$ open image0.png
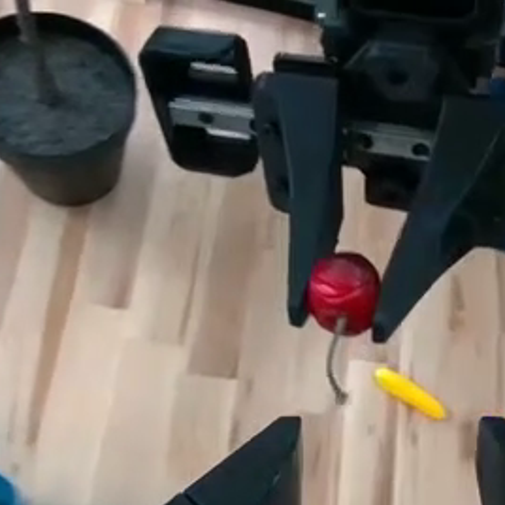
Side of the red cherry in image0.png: right.
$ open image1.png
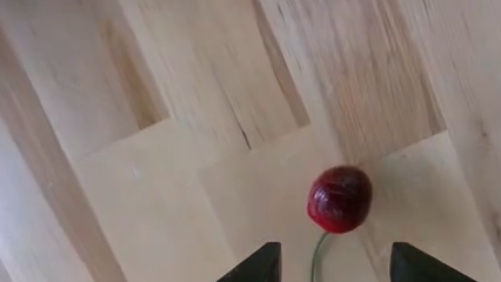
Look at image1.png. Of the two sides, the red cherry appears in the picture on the right.
